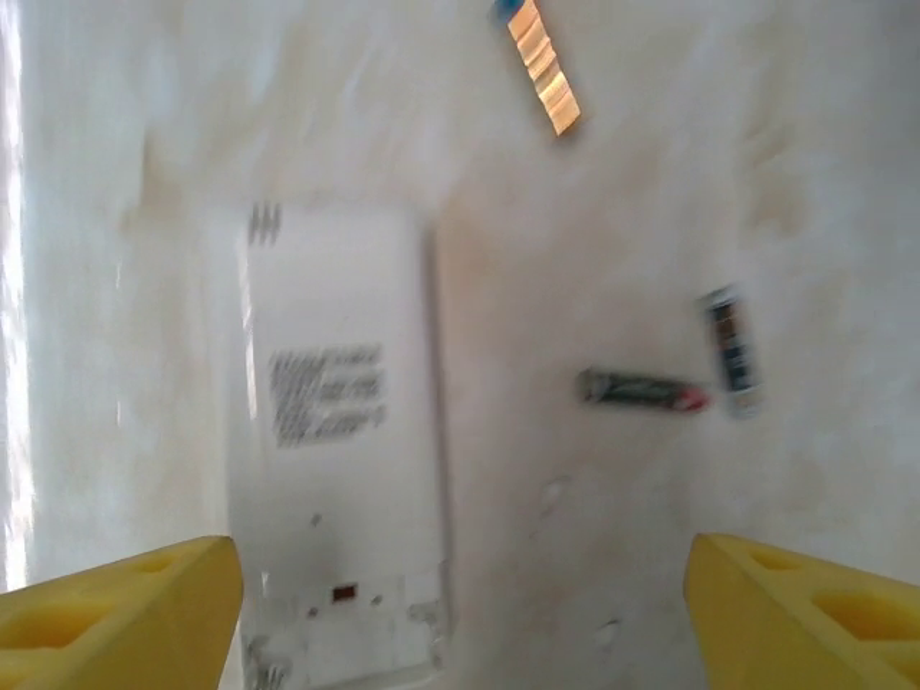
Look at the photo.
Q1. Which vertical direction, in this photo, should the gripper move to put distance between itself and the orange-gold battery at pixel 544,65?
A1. Down.

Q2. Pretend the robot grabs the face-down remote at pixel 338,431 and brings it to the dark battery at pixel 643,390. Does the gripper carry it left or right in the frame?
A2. Right.

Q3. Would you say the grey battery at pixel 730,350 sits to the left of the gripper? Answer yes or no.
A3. No.

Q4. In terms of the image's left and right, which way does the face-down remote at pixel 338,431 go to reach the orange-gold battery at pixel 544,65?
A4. Right.

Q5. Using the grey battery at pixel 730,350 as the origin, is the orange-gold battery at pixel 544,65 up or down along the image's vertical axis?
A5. Up.

